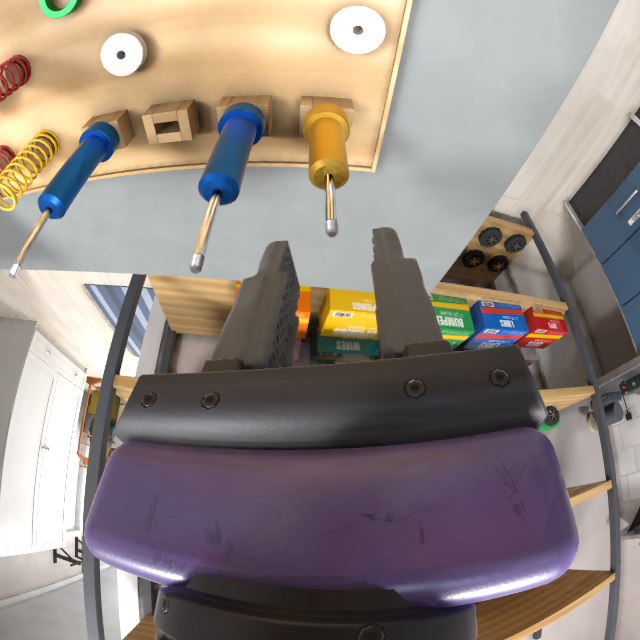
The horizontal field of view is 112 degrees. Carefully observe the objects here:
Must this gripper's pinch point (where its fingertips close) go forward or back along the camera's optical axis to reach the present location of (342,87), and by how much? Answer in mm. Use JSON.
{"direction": "forward", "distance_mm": 54}

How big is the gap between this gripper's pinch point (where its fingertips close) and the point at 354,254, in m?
0.249

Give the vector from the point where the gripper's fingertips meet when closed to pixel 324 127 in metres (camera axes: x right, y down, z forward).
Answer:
(-0.004, -0.097, 0.037)

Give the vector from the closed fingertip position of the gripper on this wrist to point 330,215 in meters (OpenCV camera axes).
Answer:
(-0.001, -0.024, 0.005)

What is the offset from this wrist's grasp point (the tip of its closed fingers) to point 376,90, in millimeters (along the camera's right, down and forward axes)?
(37, -148, 55)

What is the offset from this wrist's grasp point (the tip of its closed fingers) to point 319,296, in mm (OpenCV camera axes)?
(-8, -41, 806)

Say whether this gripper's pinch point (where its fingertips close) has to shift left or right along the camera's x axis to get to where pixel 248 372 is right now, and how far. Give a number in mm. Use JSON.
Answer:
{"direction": "left", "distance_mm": 23}

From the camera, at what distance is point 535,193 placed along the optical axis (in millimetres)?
1193

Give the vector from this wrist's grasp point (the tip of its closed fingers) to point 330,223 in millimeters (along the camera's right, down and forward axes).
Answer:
(-2, -19, 3)

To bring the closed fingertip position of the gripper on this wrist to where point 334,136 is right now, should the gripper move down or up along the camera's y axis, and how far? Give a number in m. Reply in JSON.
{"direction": "up", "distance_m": 0.087}

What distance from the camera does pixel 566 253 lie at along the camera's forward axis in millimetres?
1530

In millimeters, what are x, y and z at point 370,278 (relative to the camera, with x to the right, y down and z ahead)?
(68, -56, 435)

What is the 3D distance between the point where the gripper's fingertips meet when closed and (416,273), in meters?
0.053

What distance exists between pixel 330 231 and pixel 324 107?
0.115 meters

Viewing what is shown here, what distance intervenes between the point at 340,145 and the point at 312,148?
0.057ft

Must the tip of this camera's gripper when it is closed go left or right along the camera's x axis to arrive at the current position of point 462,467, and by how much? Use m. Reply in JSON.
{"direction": "right", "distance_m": 0.016}

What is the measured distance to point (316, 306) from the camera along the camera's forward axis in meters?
1.005

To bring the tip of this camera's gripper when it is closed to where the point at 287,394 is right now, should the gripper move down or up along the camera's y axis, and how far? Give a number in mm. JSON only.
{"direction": "down", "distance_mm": 43}

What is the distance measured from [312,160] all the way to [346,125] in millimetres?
57

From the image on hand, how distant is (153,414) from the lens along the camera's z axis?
0.067 m
